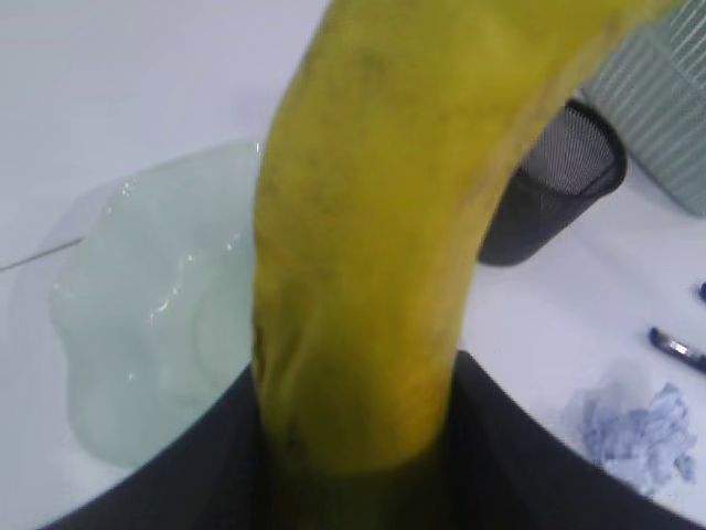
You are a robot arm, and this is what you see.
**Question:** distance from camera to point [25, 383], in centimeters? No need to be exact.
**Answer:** 30 cm

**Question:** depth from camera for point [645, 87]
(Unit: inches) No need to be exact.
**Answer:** 17 in

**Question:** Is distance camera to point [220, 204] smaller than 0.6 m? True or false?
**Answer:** True

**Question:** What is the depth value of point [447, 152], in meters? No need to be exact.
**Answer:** 0.07 m

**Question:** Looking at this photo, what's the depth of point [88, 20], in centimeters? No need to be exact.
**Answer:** 42 cm

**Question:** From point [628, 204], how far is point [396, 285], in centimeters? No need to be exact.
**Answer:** 44 cm

